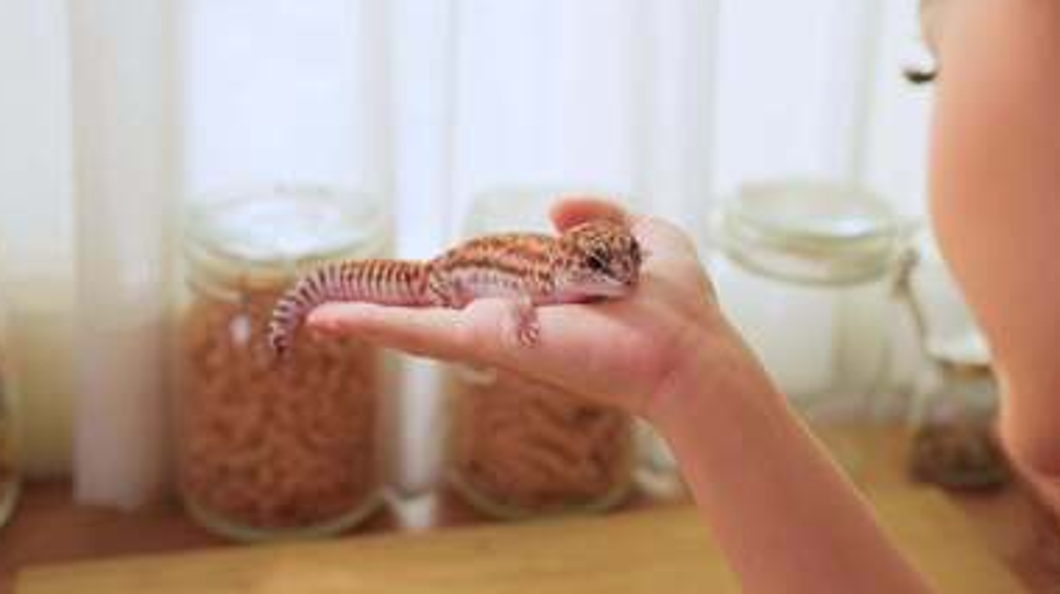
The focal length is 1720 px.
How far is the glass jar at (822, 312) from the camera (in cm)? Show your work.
Edge pixels: (810, 177), (810, 413)
Actual span: about 16.4 cm
Span in pixels = 413 - 177 = 236 px
Depth = focal length * actual span / span in pixels = 1720 * 16.4 / 236 = 119.5 cm
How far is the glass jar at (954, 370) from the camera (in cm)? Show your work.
Edge pixels: (927, 247), (944, 490)
Actual span: about 17.3 cm
Span in pixels = sqrt((944 - 927)^2 + (490 - 247)^2) = 244 px
Depth = focal length * actual span / span in pixels = 1720 * 17.3 / 244 = 122.0 cm
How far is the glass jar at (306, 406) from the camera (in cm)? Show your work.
Edge pixels: (286, 184), (279, 538)
Actual span: about 21.4 cm
Span in pixels = sqrt((286 - 279)^2 + (538 - 184)^2) = 354 px
Depth = focal length * actual span / span in pixels = 1720 * 21.4 / 354 = 104.0 cm
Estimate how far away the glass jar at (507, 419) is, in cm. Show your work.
Edge pixels: (540, 186), (540, 516)
Actual span: about 21.3 cm
Span in pixels = 516 - 186 = 330 px
Depth = focal length * actual span / span in pixels = 1720 * 21.3 / 330 = 111.0 cm
